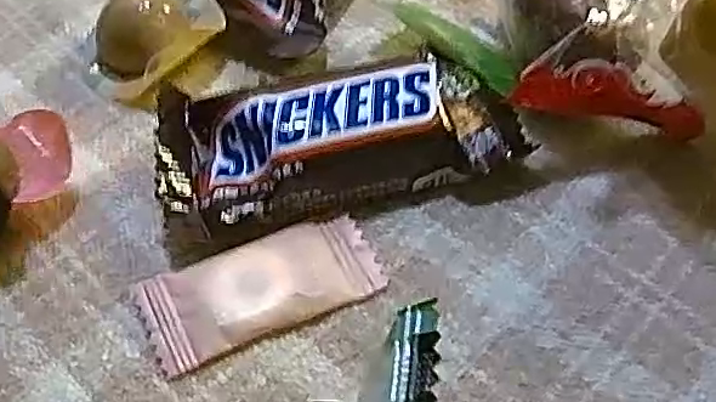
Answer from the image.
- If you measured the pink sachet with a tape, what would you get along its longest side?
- 49 mm
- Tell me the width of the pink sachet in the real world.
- 20 mm
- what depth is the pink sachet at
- 150 mm
